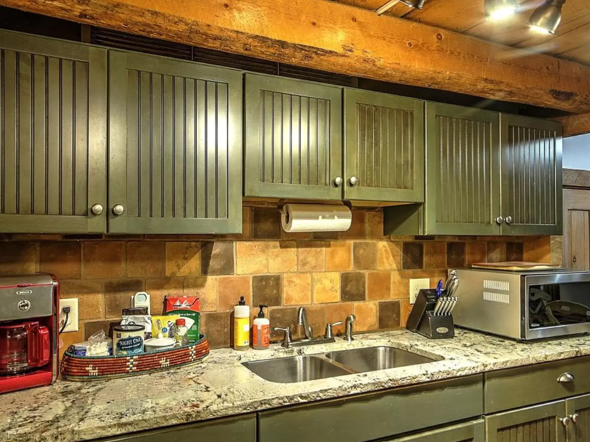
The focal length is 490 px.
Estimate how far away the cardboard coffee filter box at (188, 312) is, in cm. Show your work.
Edge pixels: (188, 296), (189, 342)
True span ≈ 19.2 cm
Span in pixels = √((189 − 188)² + (342 − 296)²) = 46 px
Depth = focal length × true span ÷ span in pixels = 490 × 19.2 ÷ 46 = 204.5 cm
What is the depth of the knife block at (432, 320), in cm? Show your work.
Edge pixels: (431, 289), (431, 338)
True span ≈ 25.1 cm
Span in pixels = 338 − 289 = 49 px
Depth = focal length × true span ÷ span in pixels = 490 × 25.1 ÷ 49 = 251.0 cm
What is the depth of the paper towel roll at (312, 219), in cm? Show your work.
Edge pixels: (280, 218), (352, 218)
True span ≈ 31.3 cm
Span in pixels = 352 − 280 = 72 px
Depth = focal length × true span ÷ span in pixels = 490 × 31.3 ÷ 72 = 213.0 cm
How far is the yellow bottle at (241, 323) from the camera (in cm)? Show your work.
Edge pixels: (242, 296), (242, 350)
True span ≈ 23.9 cm
Span in pixels = 350 − 296 = 54 px
Depth = focal length × true span ÷ span in pixels = 490 × 23.9 ÷ 54 = 216.9 cm
